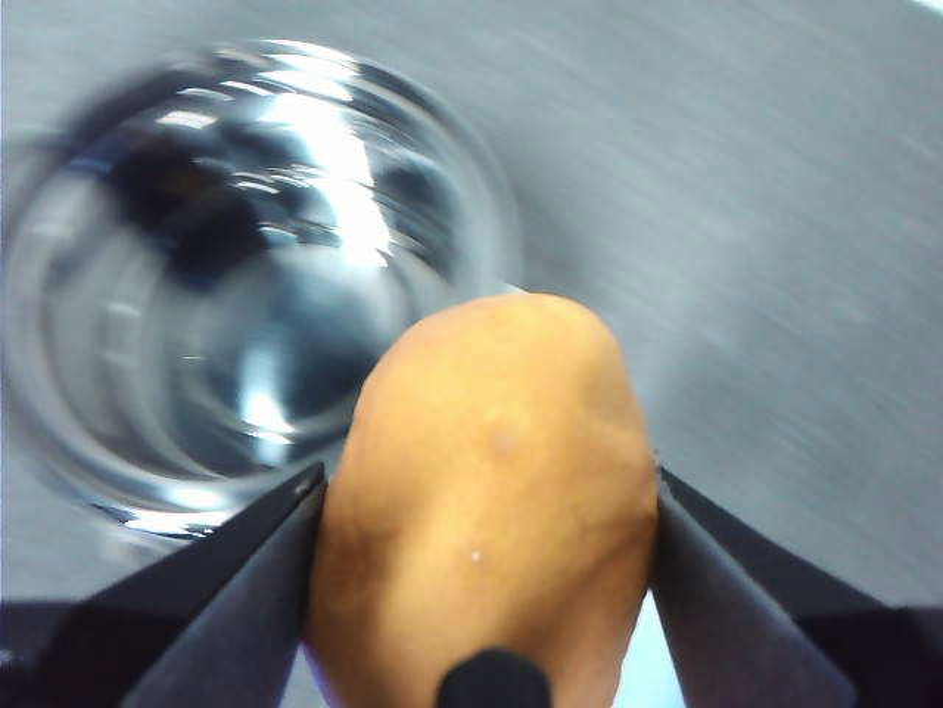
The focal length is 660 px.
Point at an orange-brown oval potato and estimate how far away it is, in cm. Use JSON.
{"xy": [489, 519], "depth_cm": 8.7}
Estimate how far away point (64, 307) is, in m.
0.32
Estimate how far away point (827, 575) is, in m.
0.09
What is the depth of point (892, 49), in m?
0.50
